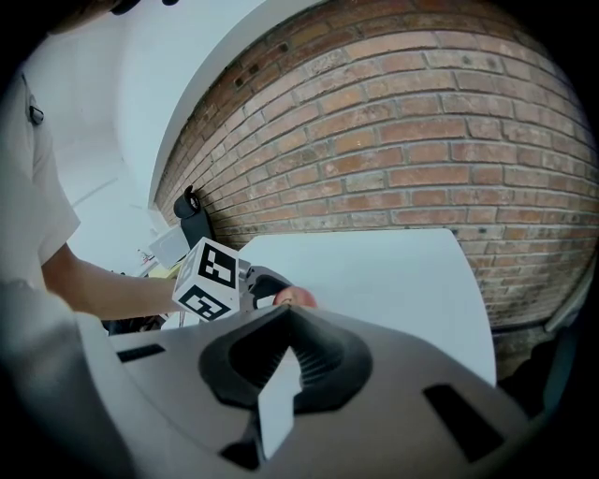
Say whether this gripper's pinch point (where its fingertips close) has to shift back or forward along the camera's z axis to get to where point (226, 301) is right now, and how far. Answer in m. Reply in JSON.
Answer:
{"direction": "forward", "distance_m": 0.034}

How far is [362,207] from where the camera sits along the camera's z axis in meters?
0.403

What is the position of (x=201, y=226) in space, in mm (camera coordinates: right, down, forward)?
(-529, -68, 695)

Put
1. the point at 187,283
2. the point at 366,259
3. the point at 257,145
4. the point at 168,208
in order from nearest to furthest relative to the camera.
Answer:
the point at 187,283, the point at 366,259, the point at 257,145, the point at 168,208

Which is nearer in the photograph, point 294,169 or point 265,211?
point 294,169

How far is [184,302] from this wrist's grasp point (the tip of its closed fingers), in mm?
133

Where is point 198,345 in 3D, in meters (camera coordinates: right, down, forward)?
(-0.043, 0.047, 0.046)

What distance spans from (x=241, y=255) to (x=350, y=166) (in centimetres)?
54.6

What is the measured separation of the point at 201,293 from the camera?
0.428 feet

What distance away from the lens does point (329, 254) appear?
0.410 m

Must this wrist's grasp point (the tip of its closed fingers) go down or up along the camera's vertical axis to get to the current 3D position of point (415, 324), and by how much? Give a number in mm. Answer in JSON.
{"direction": "down", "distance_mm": 85}

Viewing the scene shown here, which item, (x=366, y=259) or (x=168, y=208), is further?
(x=168, y=208)

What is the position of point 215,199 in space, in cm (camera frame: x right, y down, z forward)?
(-46.5, -22.5, 72.6)

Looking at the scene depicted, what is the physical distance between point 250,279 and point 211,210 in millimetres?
777

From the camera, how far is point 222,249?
0.182m

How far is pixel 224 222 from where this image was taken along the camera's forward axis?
810mm

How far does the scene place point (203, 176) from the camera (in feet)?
2.174

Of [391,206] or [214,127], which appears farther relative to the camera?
[214,127]

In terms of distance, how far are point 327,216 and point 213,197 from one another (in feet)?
2.129

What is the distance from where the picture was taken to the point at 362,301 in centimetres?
24.9

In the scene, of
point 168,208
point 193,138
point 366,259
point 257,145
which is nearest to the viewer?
point 366,259

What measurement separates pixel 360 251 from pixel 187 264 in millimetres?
383

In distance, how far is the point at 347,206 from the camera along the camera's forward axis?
1.391 feet

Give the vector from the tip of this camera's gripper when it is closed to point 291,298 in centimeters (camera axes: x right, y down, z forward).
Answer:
(-0.3, 4.6, 11.6)

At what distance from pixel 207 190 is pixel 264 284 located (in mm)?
746

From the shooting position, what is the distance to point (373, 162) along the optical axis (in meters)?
0.318
